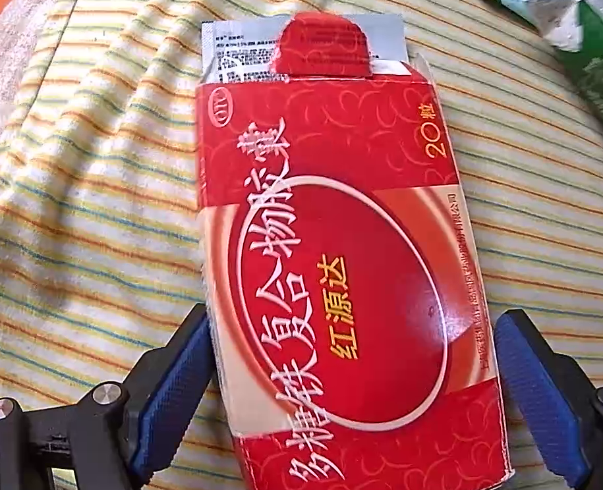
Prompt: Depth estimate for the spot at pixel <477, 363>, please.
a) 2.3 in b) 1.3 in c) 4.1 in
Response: c)

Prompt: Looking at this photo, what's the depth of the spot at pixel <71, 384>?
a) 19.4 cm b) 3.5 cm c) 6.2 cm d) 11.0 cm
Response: d)

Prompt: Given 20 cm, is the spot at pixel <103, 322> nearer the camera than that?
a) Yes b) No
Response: a)

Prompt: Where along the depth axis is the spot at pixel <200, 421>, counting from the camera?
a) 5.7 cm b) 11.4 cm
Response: b)

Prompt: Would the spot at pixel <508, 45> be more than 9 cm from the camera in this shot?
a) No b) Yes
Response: b)

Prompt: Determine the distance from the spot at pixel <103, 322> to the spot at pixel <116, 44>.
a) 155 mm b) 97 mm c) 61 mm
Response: b)

